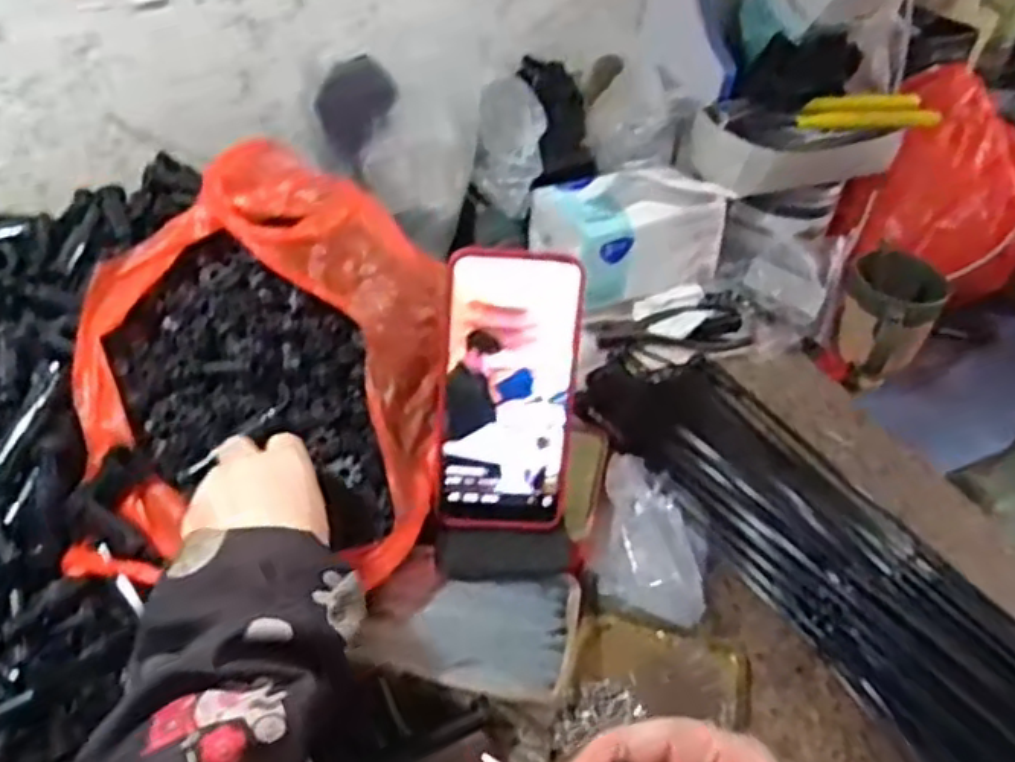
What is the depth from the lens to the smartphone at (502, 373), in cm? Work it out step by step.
Edges: (518, 251), (504, 530)
Actual size parallel to the image plane: about 16.2 cm
Size in the image = sqrt((518 - 504)^2 + (530 - 251)^2) = 279 px
Focal length: about 880 px
Distance from the camera = focal length * actual size / size in the image = 880 * 16.2 / 279 = 51.1 cm
